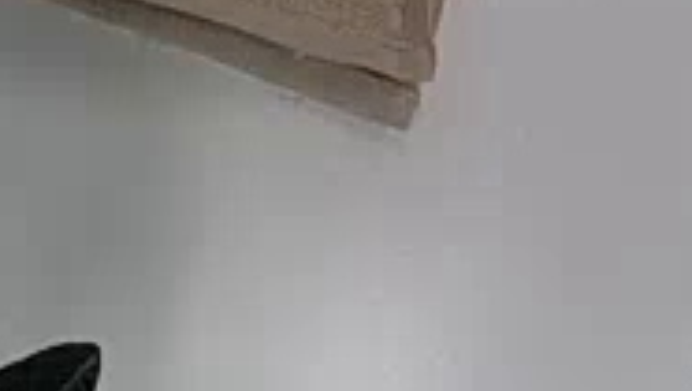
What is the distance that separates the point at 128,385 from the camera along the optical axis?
0.27 metres

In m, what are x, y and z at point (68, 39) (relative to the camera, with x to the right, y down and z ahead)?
(-0.083, -0.047, 0.247)

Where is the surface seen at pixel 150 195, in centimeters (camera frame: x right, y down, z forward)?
(-6.2, 0.0, 26.4)

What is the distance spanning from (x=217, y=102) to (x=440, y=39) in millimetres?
97

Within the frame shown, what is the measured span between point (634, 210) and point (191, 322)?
221 mm

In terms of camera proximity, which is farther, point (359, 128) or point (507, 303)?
point (507, 303)

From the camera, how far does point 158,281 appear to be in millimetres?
267

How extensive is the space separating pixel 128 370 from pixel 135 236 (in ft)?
0.14

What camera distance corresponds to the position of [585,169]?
36.3 centimetres

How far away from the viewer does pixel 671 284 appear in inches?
15.70

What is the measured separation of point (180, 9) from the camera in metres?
0.26

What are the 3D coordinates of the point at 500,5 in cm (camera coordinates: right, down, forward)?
(6.5, -8.0, 33.1)

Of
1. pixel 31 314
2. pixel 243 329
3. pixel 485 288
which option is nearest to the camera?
pixel 31 314

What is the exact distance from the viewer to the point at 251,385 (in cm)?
28.7

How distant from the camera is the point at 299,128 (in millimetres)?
289

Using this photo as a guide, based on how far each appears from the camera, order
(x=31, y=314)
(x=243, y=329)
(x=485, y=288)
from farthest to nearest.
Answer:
(x=485, y=288)
(x=243, y=329)
(x=31, y=314)

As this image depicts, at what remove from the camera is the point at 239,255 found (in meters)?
0.28

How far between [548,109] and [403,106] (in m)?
0.08

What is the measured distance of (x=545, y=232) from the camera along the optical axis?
1.155ft

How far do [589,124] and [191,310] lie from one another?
19.8 centimetres

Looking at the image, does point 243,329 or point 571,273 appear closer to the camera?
point 243,329

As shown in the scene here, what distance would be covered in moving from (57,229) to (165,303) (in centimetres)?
4.2
